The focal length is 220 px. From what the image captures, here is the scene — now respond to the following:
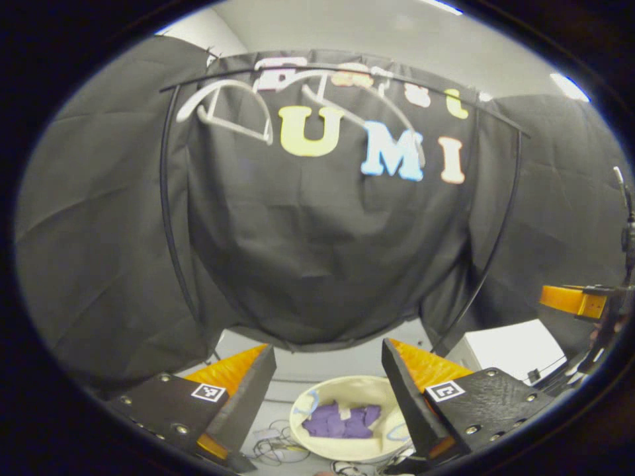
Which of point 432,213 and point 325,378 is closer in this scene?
point 325,378

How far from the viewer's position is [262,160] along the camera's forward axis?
94.1 cm

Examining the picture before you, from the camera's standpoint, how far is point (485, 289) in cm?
91.1

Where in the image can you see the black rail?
(327, 67)

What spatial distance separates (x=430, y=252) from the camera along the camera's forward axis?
1107 mm

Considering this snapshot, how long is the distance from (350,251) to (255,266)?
47.4 centimetres

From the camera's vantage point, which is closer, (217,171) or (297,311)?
(217,171)

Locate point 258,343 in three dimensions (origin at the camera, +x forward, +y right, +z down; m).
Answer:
(1.040, -0.345, 0.685)

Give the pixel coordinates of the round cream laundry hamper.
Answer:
(305,402)

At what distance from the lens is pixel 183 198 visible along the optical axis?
0.877 meters

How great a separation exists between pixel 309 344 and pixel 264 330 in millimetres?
282

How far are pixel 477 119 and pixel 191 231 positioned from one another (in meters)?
1.969

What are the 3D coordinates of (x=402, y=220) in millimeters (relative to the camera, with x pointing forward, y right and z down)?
(1025, 438, -104)

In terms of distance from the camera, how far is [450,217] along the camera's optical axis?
43.31 inches

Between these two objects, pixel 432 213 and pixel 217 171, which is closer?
pixel 217 171

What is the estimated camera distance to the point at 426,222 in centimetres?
105.0

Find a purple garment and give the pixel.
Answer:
(340, 426)

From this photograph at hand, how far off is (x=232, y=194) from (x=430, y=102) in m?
1.308

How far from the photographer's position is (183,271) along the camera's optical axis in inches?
34.63

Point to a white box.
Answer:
[511, 347]

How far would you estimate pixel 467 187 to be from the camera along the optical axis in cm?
105.9
